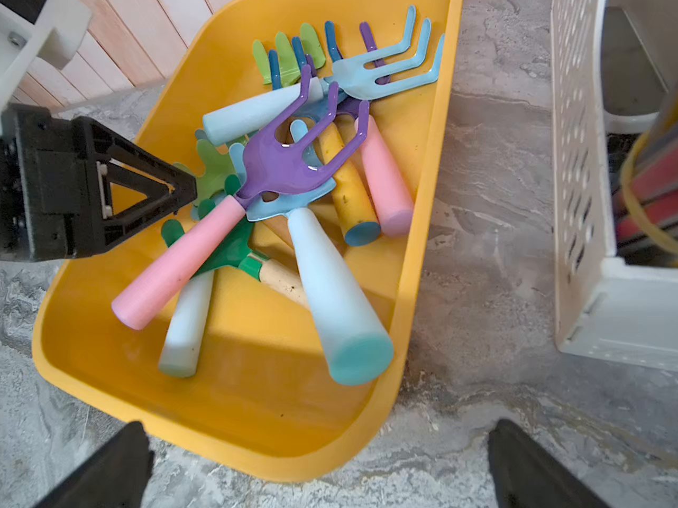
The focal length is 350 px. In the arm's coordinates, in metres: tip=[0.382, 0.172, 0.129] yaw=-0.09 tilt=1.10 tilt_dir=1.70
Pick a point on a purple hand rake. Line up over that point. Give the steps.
Purple hand rake: pixel (291, 158)
Spot straight below the gripper: (407, 468)
Error right in the image: about -0.049 m
Error up in the image: about 0.170 m
Image right, in the arm's axes = (cos(yaw), sin(yaw)) = (cos(-0.09), sin(-0.09)) = (0.996, -0.090)
Image up, in the arm's axes = (-sin(yaw), cos(yaw)) = (0.090, 0.996)
Move = error right * image right + error up * image up = -0.049 * (0.996, -0.090) + 0.170 * (0.090, 0.996) = (-0.034, 0.174) m
Goal = tip + move = (0.382, 0.172) + (-0.034, 0.174) = (0.348, 0.346) m
Length of the move = sqrt((-0.034)^2 + 0.174^2) = 0.177 m
Lined up before the move (within 0.02 m)? 0.177 >= 0.02, so no
